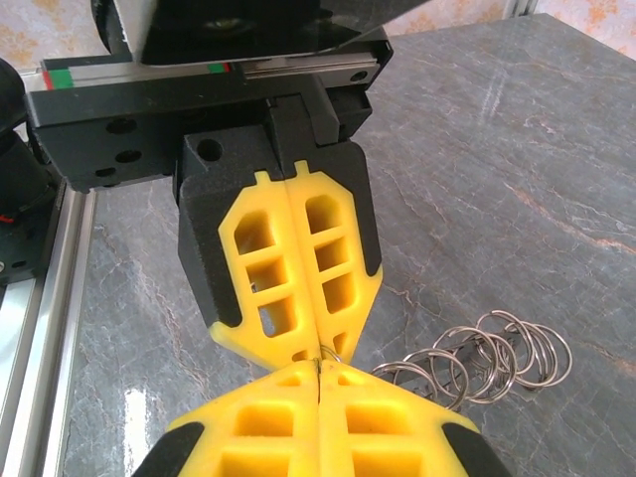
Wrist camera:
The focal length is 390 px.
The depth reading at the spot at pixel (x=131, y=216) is 36.2 centimetres.
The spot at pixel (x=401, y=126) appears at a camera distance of 44.4 centimetres.
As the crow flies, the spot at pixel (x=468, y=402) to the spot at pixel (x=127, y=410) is 21.6 centimetres.
